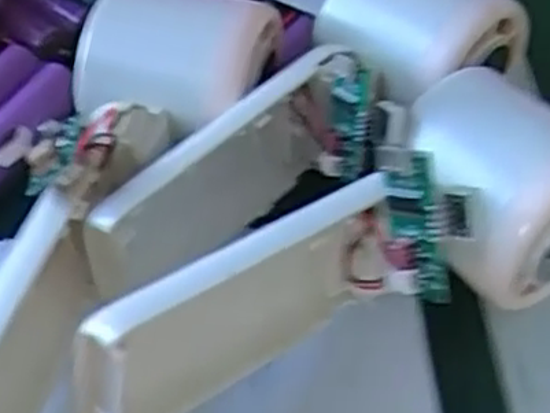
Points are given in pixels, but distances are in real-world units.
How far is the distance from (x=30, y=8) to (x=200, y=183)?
132 mm

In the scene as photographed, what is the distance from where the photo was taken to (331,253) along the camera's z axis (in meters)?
0.248

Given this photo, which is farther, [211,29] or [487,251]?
[211,29]

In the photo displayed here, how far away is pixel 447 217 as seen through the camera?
21.8 centimetres

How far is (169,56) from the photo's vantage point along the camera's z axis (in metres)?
0.294

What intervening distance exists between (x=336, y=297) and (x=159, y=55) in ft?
0.326

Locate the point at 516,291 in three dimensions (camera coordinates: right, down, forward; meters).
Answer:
(0.071, 0.025, 0.269)

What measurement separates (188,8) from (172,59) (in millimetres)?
20

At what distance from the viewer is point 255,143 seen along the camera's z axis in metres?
0.272

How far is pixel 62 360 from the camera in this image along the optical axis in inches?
9.82

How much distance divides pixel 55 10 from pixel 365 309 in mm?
175

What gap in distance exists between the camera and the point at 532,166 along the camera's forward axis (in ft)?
0.824

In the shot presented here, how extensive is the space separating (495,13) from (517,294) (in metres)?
0.091

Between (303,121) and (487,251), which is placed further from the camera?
(303,121)

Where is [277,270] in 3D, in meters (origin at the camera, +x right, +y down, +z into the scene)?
(0.001, 0.017, 0.250)

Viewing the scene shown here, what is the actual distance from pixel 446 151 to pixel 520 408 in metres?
0.074

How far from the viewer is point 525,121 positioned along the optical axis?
26.0 centimetres

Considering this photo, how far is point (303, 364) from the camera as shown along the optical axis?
0.827 ft

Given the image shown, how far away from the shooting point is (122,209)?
9.47 inches

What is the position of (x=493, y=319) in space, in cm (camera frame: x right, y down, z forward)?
(6.4, 3.3, 27.1)
